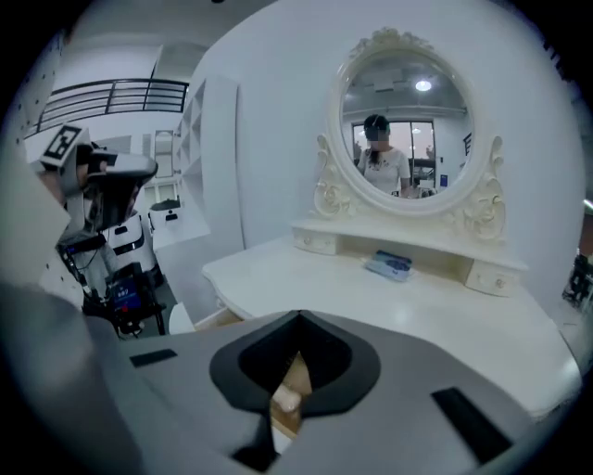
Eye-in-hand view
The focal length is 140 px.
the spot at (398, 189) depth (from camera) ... 38.1 cm
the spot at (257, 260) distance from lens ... 43.3 cm
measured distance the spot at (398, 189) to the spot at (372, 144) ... 17.7 cm
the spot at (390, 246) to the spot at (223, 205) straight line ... 96.8 cm
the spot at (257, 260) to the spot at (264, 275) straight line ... 9.8 cm
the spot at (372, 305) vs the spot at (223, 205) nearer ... the spot at (372, 305)
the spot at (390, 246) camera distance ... 40.8 cm
